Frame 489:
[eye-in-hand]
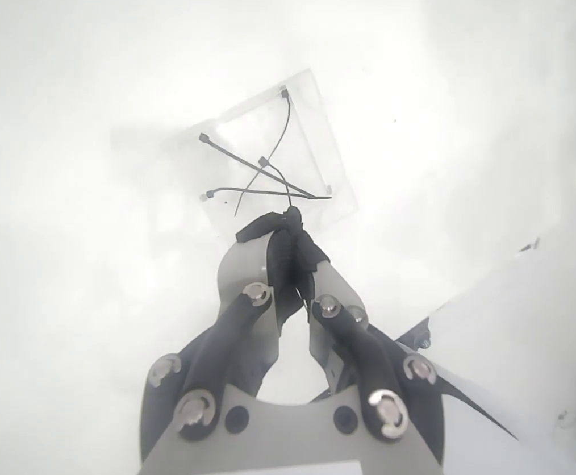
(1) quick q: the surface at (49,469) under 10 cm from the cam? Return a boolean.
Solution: False
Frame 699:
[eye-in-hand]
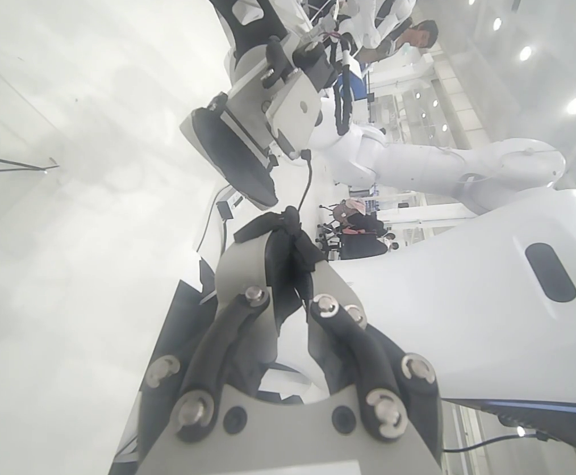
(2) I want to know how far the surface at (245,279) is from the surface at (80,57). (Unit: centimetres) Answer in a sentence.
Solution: A straight line from the surface at (245,279) to the surface at (80,57) would be 35.8 cm long.
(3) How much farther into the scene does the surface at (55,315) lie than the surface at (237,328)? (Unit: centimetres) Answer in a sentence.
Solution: From the viewpoint, the surface at (55,315) is farther than the surface at (237,328) by approximately 17.2 cm.
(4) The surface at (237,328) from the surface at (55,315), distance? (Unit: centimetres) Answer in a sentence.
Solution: A straight line from the surface at (237,328) to the surface at (55,315) would be 27.3 cm long.
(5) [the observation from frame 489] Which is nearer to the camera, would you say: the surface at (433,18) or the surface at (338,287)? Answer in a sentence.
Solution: Of the surface at (433,18) and the surface at (338,287), the shallower in depth is the surface at (338,287).
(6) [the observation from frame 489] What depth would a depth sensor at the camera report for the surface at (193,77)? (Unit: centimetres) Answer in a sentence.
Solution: As far as I can tell, the surface at (193,77) is 16.3 cm from the camera.
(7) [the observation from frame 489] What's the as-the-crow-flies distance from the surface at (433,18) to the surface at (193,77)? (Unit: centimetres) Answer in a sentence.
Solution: The distance of the surface at (433,18) from the surface at (193,77) is about 18.4 cm.
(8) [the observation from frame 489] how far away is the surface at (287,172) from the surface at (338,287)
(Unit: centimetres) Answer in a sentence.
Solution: A string stretched from the surface at (338,287) to the surface at (287,172) would measure 12.3 cm.
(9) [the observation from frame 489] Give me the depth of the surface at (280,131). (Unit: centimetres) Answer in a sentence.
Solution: From the lens, the surface at (280,131) is about 18.7 cm away.
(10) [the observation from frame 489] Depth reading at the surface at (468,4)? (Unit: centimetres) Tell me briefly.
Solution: The surface at (468,4) sits 19.4 cm from the camera.
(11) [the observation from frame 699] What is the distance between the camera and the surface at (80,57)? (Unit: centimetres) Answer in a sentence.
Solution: The distance between the lens and the surface at (80,57) is 29.2 cm.
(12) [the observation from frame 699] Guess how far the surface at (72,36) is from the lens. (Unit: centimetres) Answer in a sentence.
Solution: Seen from the camera, the surface at (72,36) lies at a depth of 28.6 cm.
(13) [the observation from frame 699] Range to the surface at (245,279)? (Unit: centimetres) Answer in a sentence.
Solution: Measured from the camera, the surface at (245,279) is 10.3 cm away.
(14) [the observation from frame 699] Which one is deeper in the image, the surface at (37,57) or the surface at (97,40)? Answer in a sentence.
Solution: For the surface at (97,40) versus the surface at (37,57), the deeper object is the surface at (97,40).
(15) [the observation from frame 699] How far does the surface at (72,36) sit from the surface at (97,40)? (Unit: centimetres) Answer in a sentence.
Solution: The vector from the surface at (97,40) to the surface at (72,36) has a length of 3.1 cm.
